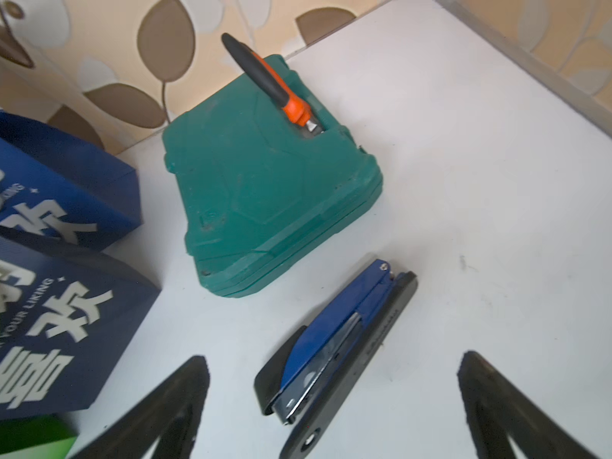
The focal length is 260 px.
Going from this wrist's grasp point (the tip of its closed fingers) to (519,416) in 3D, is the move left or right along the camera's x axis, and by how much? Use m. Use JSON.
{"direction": "right", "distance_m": 0.046}

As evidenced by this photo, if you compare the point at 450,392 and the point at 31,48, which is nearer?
the point at 450,392

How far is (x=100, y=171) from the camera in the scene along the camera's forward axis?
36.2cm

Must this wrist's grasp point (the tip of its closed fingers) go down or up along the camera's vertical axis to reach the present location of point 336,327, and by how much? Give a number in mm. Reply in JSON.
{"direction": "down", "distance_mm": 24}

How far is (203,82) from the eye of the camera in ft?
1.464

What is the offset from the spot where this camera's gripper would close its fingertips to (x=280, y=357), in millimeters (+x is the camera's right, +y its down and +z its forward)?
(-29, 48, 117)

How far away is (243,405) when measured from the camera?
23.8 cm

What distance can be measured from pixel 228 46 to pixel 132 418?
0.285 meters

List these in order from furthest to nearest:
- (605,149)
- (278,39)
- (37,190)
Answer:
(278,39) > (37,190) > (605,149)

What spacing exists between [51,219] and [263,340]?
0.283 m

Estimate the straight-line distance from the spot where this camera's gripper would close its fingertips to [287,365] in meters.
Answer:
0.120

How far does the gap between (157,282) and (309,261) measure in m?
0.197

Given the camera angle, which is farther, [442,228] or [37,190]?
[37,190]

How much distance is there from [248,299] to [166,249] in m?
0.145

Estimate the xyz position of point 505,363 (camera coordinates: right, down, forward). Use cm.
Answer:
(14.9, 9.3, 18.1)

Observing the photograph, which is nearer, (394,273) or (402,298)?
(402,298)

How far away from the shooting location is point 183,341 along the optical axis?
0.286 m

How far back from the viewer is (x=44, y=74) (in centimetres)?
38.6

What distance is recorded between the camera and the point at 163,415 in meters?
0.077

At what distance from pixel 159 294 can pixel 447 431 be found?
0.317 m

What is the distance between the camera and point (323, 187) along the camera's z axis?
0.772ft

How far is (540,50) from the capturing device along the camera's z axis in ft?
0.921

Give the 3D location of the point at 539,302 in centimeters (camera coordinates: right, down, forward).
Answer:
(18.3, 5.4, 18.7)

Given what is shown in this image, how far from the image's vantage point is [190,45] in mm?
404

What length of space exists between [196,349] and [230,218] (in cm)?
13.2

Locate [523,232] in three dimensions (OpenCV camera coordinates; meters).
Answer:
(0.191, 0.002, 0.210)

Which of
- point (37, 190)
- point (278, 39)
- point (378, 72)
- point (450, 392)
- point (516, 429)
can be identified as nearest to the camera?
point (516, 429)
